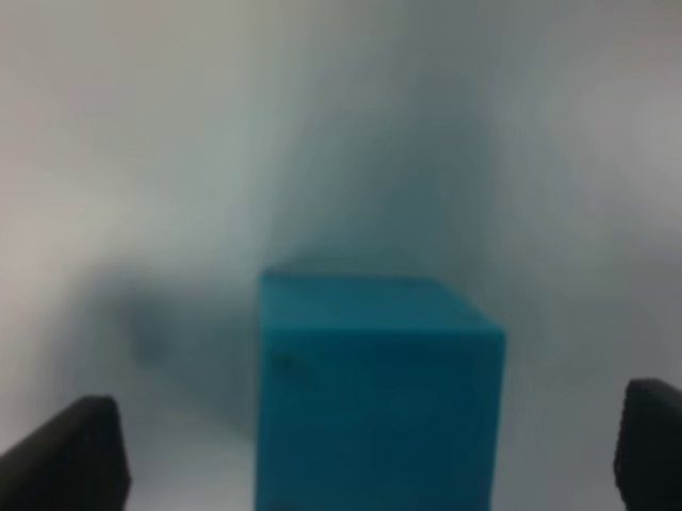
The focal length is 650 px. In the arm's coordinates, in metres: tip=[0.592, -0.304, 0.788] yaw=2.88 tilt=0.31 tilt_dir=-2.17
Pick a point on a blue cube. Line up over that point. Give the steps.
Blue cube: at (378, 390)
Where the gripper would land: (356, 417)
Offset right in the image ~ 0.001 m
Offset up in the image ~ 0.011 m
Image right, in the arm's axes = (cos(yaw), sin(yaw)) = (cos(2.88), sin(2.88)) = (-0.966, 0.259)
Image up, in the arm's axes = (-sin(yaw), cos(yaw)) = (-0.259, -0.966)
Move = offset right * image right + offset up * image up = 0.001 * (-0.966, 0.259) + 0.011 * (-0.259, -0.966) = (-0.004, -0.010) m
New position = tip + move = (0.592, -0.304) + (-0.004, -0.010) = (0.588, -0.314) m
Distance to move = sqrt((-0.004)**2 + (-0.010)**2) = 0.011 m
Lined up already (within 0.02 m)? 0.011 < 0.02, so yes
